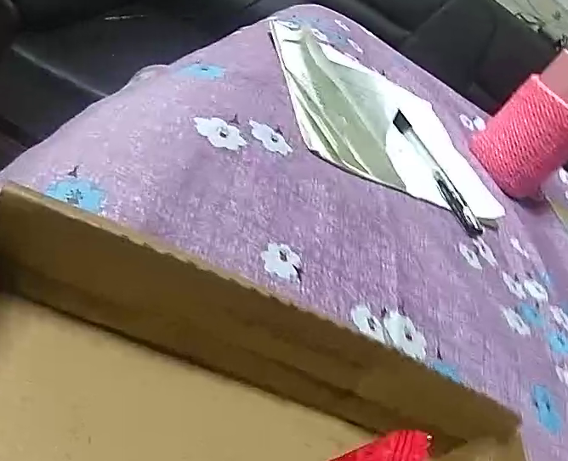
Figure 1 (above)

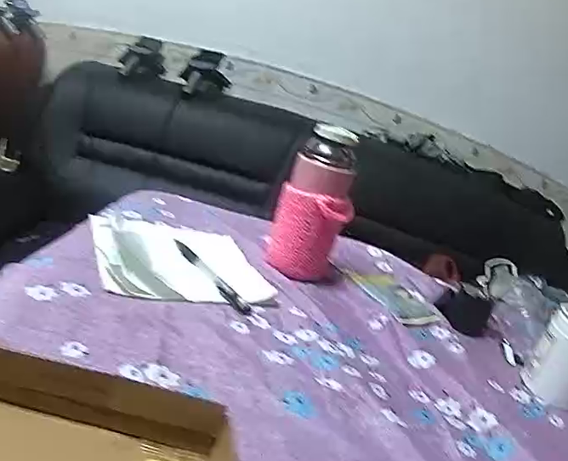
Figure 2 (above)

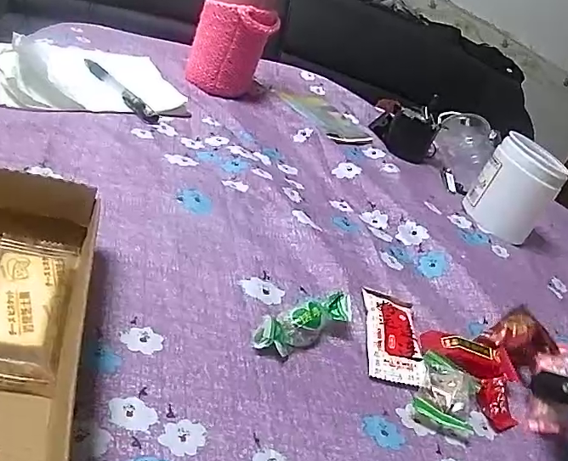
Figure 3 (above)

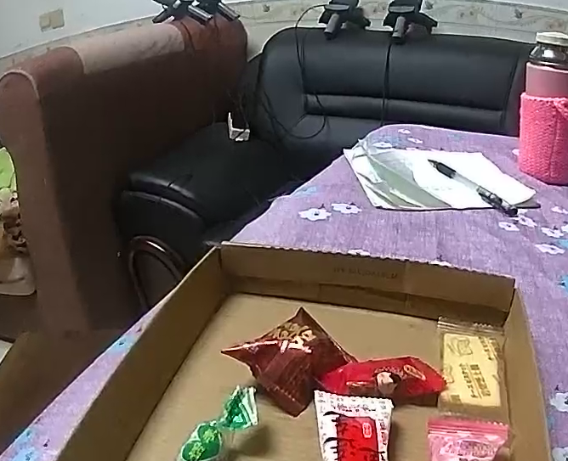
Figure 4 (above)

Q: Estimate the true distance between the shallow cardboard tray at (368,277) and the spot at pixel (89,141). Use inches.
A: 45.4 inches.
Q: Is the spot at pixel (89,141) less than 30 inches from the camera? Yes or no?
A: No.
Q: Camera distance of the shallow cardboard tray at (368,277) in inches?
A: 13.3 inches.
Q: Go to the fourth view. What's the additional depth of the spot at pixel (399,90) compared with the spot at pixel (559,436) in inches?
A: 50.9 inches.
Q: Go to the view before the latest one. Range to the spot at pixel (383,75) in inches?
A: 59.8 inches.
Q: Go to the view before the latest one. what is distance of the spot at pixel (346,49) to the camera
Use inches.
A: 58.4 inches.
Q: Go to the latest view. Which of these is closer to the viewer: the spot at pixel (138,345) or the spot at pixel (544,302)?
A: The spot at pixel (138,345).
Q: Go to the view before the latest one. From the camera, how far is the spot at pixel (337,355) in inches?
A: 11.3 inches.
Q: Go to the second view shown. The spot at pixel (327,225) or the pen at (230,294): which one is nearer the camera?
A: The pen at (230,294).
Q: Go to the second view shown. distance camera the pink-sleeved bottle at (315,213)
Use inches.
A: 23.6 inches.
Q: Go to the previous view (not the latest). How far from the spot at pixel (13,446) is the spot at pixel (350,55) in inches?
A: 58.4 inches.
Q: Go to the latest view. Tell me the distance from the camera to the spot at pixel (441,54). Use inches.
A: 58.7 inches.
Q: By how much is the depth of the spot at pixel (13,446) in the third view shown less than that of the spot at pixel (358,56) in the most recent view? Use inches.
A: 55.2 inches.
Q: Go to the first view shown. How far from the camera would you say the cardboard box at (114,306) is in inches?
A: 5.9 inches.
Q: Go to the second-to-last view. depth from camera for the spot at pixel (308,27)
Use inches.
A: 57.2 inches.
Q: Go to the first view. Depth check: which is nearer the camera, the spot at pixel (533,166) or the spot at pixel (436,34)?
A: The spot at pixel (533,166).
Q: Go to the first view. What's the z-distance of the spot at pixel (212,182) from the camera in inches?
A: 9.2 inches.
